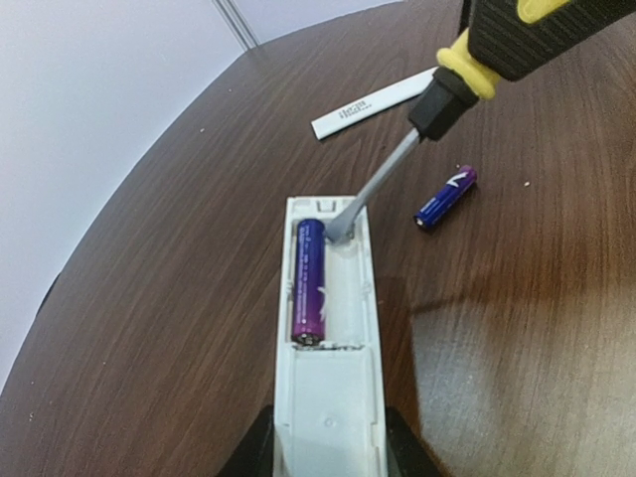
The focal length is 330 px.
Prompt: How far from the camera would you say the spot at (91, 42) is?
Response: The image puts the spot at (91, 42) at a depth of 40.4cm.

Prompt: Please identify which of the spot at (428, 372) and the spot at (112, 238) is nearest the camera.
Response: In the depth comparison of the spot at (428, 372) and the spot at (112, 238), the closer one is the spot at (428, 372).

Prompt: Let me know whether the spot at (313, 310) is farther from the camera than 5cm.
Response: yes

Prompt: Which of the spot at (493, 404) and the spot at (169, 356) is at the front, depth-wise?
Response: Comparing the spot at (493, 404) with the spot at (169, 356), the nearer to the camera is the spot at (493, 404).

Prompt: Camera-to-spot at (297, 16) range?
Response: Relative to the camera, the spot at (297, 16) sits at a depth of 57.7cm.

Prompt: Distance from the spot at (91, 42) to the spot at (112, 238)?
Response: The distance of the spot at (112, 238) from the spot at (91, 42) is about 37.7cm.

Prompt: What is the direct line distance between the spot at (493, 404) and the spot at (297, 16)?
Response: The vector from the spot at (493, 404) to the spot at (297, 16) has a length of 72.7cm.

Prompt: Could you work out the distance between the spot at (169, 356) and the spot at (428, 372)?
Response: The estimated distance from the spot at (428, 372) to the spot at (169, 356) is 15.8cm.

